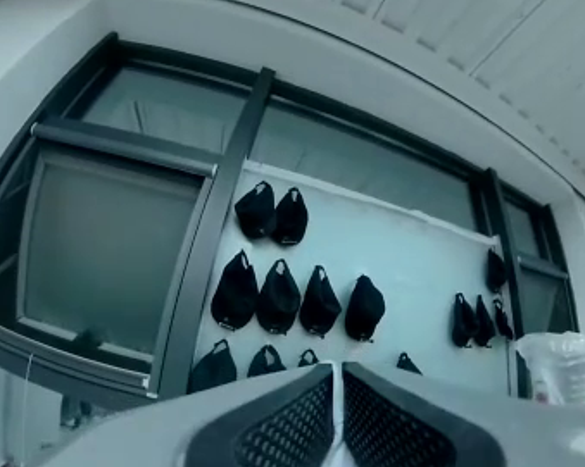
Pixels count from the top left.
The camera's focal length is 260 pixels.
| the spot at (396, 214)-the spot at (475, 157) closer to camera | The spot at (396, 214). |
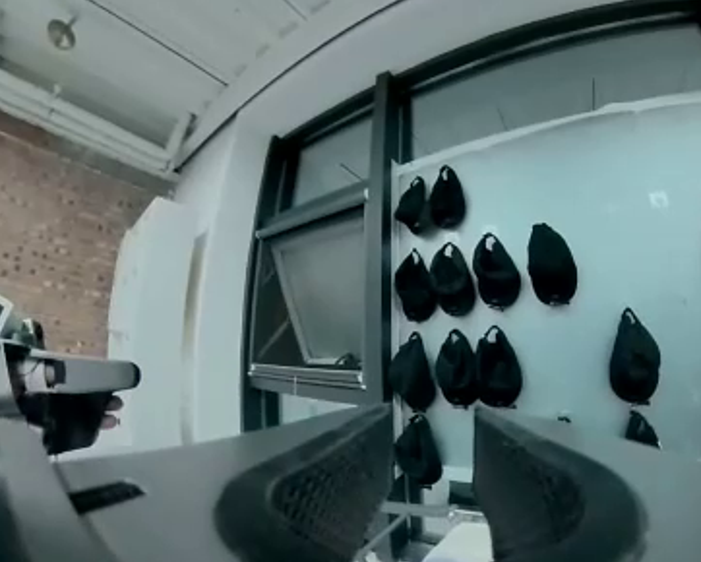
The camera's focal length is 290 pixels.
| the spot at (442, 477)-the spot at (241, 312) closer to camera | The spot at (442, 477). |
